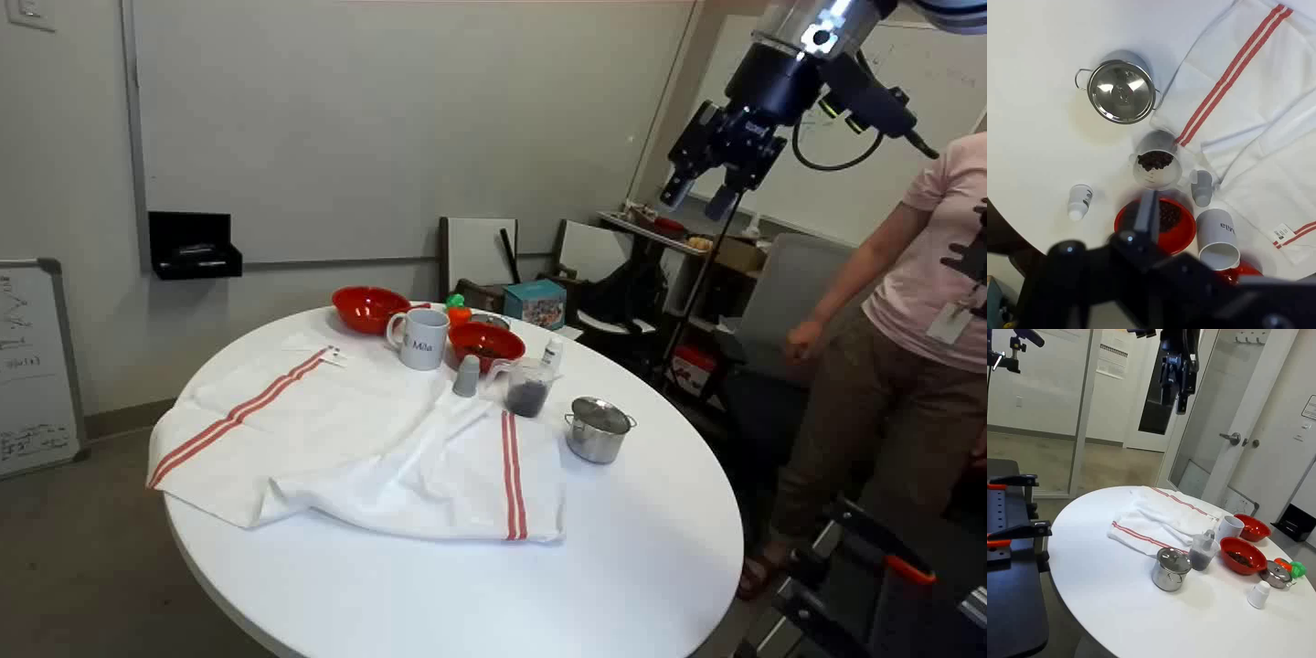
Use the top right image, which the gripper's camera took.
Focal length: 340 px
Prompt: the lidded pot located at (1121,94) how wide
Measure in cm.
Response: Around 10.1 cm across.

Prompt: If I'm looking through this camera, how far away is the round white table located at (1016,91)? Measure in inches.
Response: 22.4 in or so.

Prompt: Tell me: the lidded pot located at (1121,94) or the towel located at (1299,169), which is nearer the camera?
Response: Closer: the lidded pot

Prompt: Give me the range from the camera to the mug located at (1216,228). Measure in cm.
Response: I'd estimate 67.9 cm.

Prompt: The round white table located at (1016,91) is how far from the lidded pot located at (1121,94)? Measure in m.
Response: Roughly 0.203 m.

